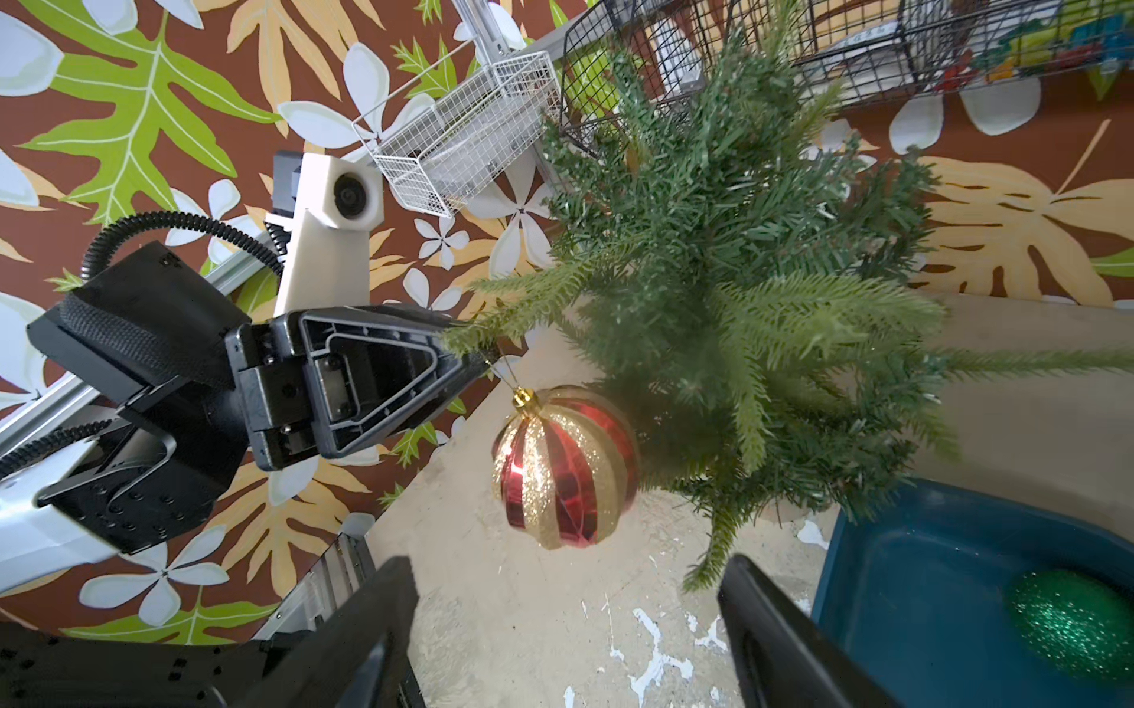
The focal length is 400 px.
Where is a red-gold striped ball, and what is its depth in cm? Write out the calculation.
Location: (564, 448)
Edge pixels: (494, 471), (638, 461)
Size in the image = sqrt((638 - 494)^2 + (471 - 461)^2) = 144 px
True size ≈ 6.7 cm
Depth = focal length * true size / size in the image = 400 * 6.7 / 144 = 18.6 cm
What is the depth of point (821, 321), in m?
0.17
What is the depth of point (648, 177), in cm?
22.9
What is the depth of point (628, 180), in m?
0.24
